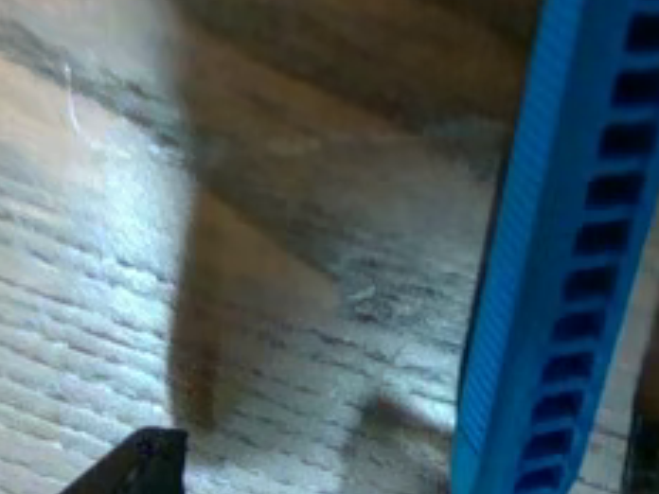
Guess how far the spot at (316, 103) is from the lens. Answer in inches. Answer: The spot at (316, 103) lies at roughly 3.3 inches from the camera.
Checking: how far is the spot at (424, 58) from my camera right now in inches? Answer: In this image, the depth of the spot at (424, 58) is roughly 3.1 inches.
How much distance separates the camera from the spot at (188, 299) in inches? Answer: Seen from the camera, the spot at (188, 299) lies at a depth of 3.8 inches.
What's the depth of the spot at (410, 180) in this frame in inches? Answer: As far as I can tell, the spot at (410, 180) is 3.4 inches from the camera.
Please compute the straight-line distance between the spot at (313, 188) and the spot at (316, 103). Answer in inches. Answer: Taking depth into account, the spot at (313, 188) and the spot at (316, 103) are 0.3 inches apart.
